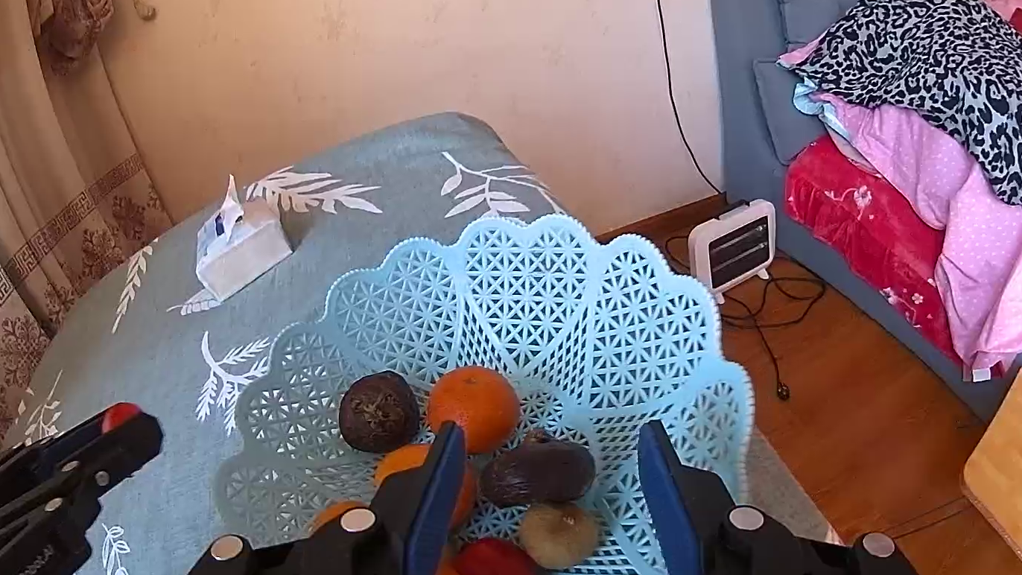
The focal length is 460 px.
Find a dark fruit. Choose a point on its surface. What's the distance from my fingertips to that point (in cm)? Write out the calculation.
Where the fingertips would meet: pixel (550, 445), depth: about 12.9 cm
Dark fruit: pixel (542, 470), depth: about 15.0 cm
Forward = object depth - fingertip depth = 15.0 - 12.9 = 2.1 cm
Right of the fingertips: about -0.3 cm
Down from the fingertips: about 1.5 cm
Straight-line distance = sqrt(forward^2 + right^2 + down^2) = sqrt(2.1^2 + (-0.3)^2 + 1.5^2) = 2.6 cm
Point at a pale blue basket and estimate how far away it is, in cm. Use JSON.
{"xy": [604, 342], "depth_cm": 20.3}
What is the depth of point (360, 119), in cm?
103.2
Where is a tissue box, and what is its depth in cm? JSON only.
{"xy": [240, 245], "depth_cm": 34.8}
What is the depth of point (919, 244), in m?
0.810
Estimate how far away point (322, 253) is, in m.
0.370
